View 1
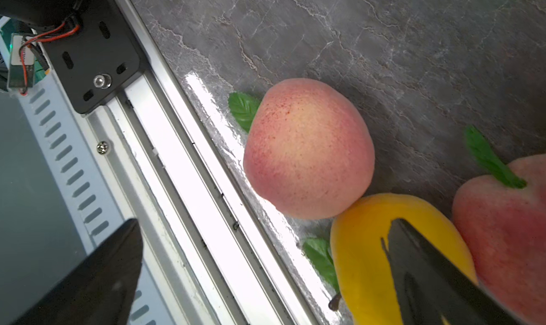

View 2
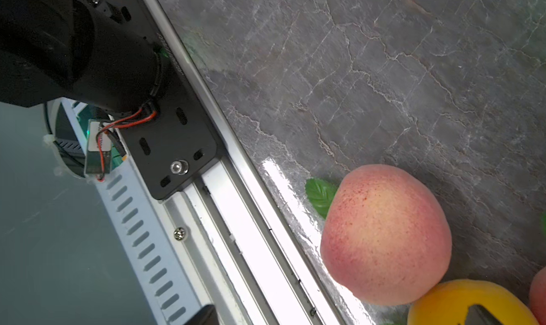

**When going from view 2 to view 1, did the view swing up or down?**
Down.

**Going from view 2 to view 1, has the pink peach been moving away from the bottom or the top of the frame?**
The bottom.

